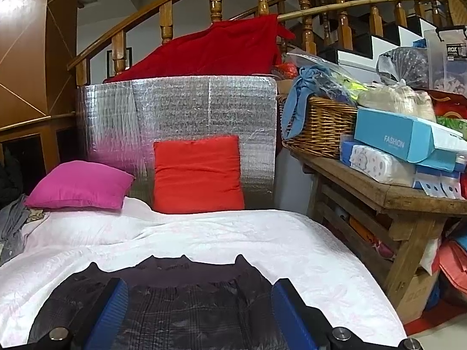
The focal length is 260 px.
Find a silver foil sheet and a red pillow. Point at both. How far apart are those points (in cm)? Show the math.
Silver foil sheet: pixel (122, 117), depth ≈ 124.2 cm
Red pillow: pixel (196, 174), depth ≈ 121.4 cm
Gap in the image plane ≈ 48.2 cm
Depth gap = 124.2 − 121.4 = 2.8 cm
Distance = √(gap in the image plane² + depth gap²) = √(48.2² + 2.8²) = 48.3 cm
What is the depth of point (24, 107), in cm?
111.4
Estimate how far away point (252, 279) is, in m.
0.605
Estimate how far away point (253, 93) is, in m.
1.143
